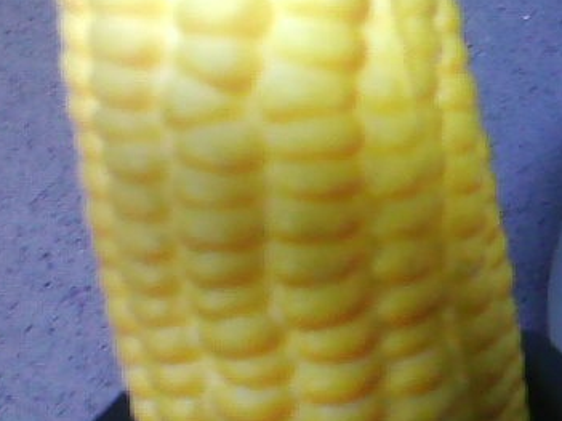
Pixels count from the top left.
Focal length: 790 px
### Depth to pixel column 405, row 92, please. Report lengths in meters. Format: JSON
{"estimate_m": 0.076}

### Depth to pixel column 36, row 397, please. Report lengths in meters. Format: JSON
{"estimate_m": 0.433}

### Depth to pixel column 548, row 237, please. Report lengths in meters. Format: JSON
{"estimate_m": 0.406}

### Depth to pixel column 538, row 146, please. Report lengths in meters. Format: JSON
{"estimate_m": 0.424}

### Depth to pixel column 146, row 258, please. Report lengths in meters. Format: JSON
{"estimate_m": 0.081}

